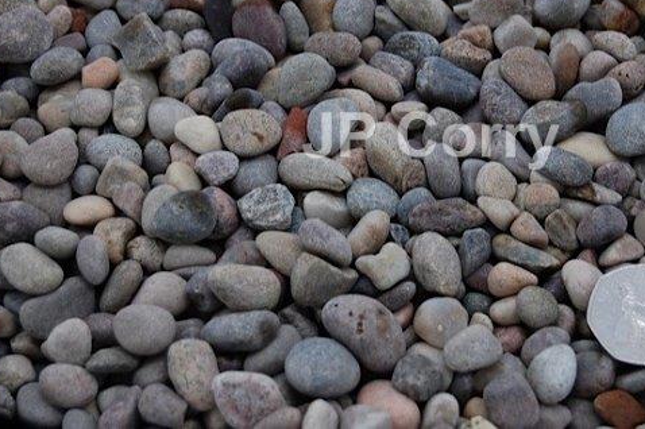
### What distance separates the silver coin at <641, 315> from the camera?
Options: 189 mm | 93 mm | 382 mm
382 mm

### Can I get the width of the pebble at <321, 368>?
Options: 40 mm | 85 mm | 18 mm
18 mm

### In the actual world, the silver coin at <641, 315> is how far from the pebble at <321, 368>?
Options: 42 mm | 83 mm
83 mm

